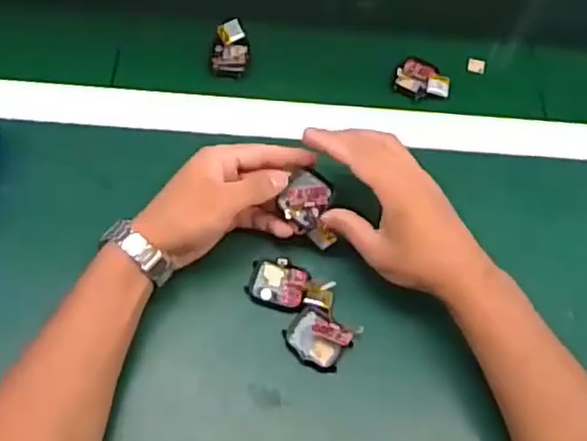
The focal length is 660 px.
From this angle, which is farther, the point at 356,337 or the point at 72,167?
the point at 72,167

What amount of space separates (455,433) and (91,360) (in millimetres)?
259

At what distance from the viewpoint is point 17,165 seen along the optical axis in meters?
0.54

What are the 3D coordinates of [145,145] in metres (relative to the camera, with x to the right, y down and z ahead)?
(-0.129, -0.066, 0.578)

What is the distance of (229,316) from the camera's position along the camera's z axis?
1.648ft

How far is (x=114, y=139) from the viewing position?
570 millimetres

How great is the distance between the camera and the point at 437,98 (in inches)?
23.89

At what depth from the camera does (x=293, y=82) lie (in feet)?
2.04

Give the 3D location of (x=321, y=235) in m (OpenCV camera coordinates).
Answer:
(0.022, 0.012, 0.513)

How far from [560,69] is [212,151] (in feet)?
1.20

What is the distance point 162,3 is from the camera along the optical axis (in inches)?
31.95

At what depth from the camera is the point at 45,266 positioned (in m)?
0.56

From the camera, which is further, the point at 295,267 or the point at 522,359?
the point at 295,267

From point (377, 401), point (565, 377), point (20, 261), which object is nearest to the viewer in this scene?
point (565, 377)

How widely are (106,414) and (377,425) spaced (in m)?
0.19

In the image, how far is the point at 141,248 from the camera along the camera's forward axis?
0.47m

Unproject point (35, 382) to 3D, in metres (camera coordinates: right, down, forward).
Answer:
(-0.163, 0.103, 0.425)

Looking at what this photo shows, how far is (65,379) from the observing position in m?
0.43

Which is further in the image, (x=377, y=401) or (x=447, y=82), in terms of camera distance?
(x=447, y=82)

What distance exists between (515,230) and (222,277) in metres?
0.27

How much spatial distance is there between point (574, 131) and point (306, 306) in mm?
304

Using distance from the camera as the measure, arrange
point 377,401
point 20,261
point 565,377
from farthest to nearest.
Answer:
1. point 20,261
2. point 377,401
3. point 565,377

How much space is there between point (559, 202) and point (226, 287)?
0.31 metres
